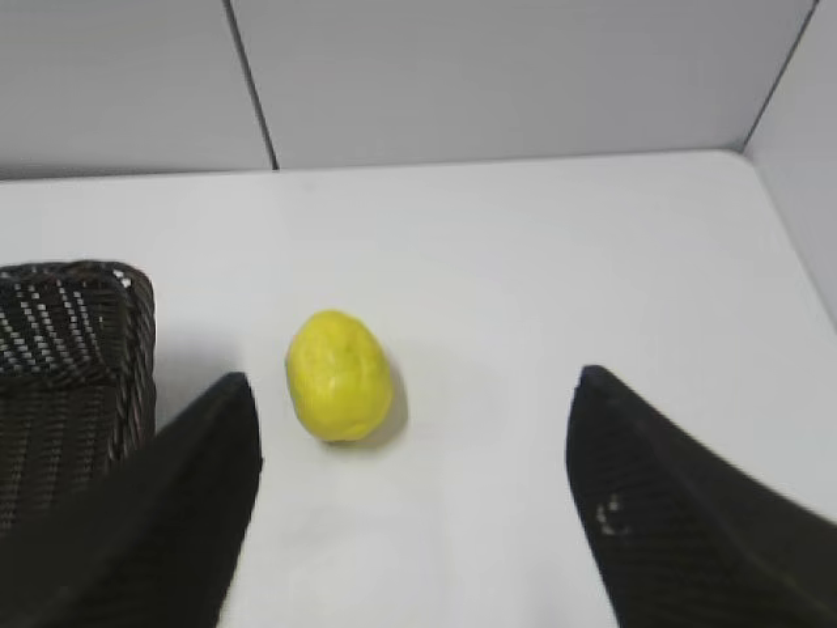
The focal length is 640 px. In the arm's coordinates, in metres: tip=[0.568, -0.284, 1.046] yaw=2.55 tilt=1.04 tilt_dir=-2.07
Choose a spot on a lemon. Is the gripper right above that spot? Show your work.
Lemon: at (340, 374)
Where the gripper would land: (485, 622)
Offset right in the picture ≈ -0.068 m
Offset up in the picture ≈ 0.117 m
Picture right, in the arm's axes = (cos(yaw), sin(yaw)) = (cos(2.55), sin(2.55)) = (-0.830, 0.558)
Picture up, in the arm's axes = (-sin(yaw), cos(yaw)) = (-0.558, -0.830)
Move = offset right × picture right + offset up × picture up = -0.068 × (-0.830, 0.558) + 0.117 × (-0.558, -0.830) = (-0.009, -0.135) m
Goal = tip + move = (0.568, -0.284) + (-0.009, -0.135) = (0.559, -0.419) m
Length of the move = √((-0.009)² + (-0.135)²) = 0.135 m
Lined up (within 0.02 m)? 0.135 ≥ 0.02, so no
